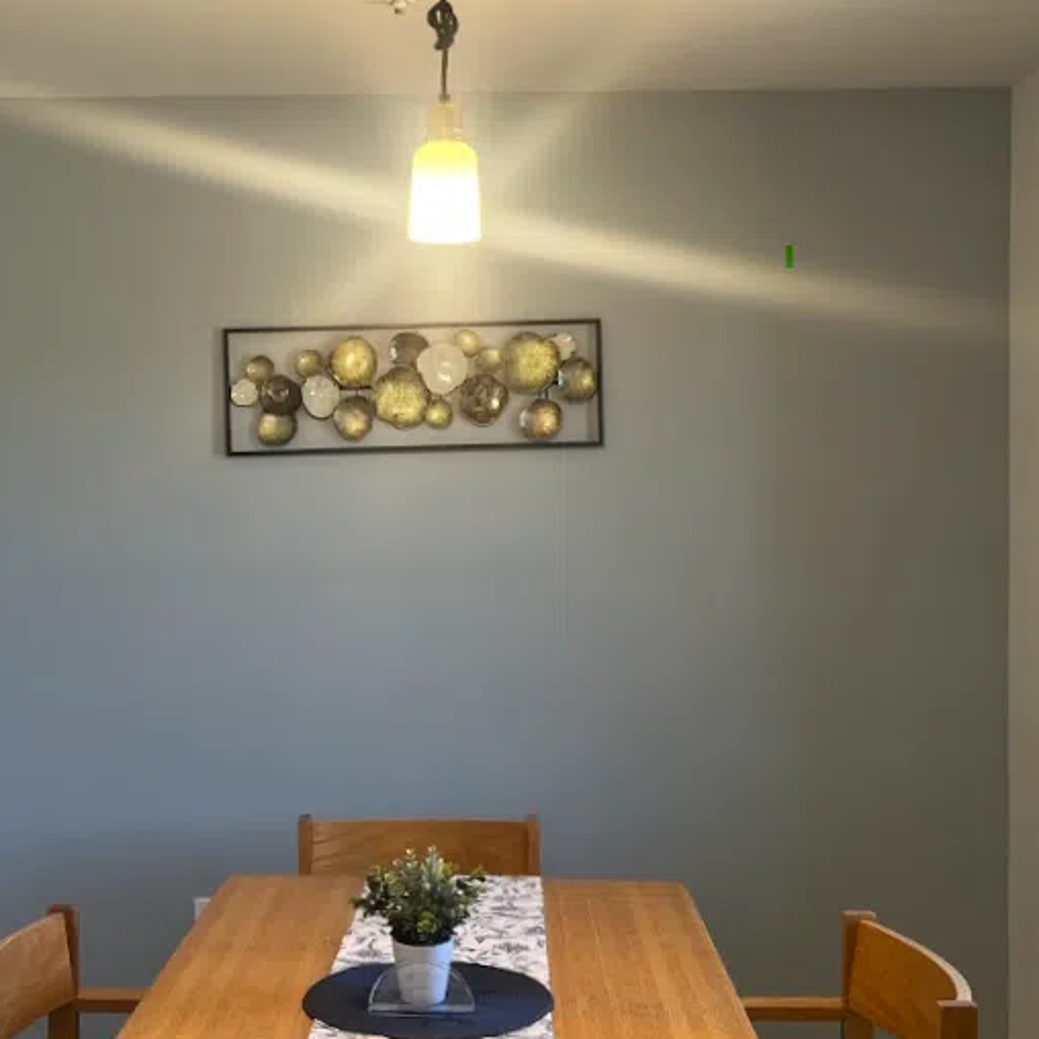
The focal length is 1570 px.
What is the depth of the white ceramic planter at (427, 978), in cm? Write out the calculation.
Opposite edges: (423, 944), (423, 1010)
True size ≈ 9.1 cm
Apparent size = 1010 - 944 = 66 px
Distance from the camera = focal length · true size / apparent size = 1570 · 9.1 / 66 = 216.5 cm
